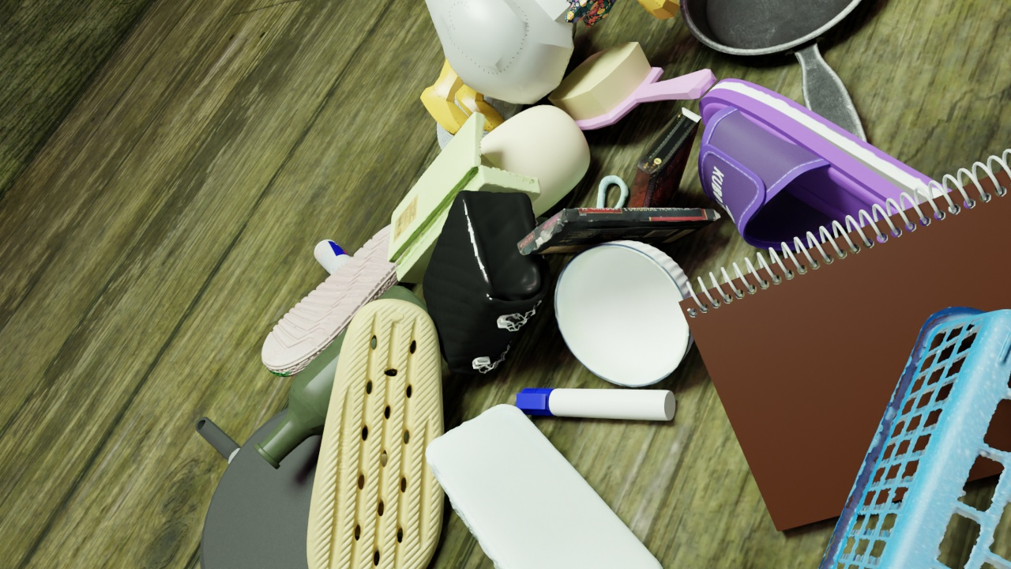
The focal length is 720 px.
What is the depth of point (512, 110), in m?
0.81
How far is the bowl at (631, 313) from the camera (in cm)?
58.5
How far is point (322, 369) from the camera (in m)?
0.67
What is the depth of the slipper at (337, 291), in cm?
80.7
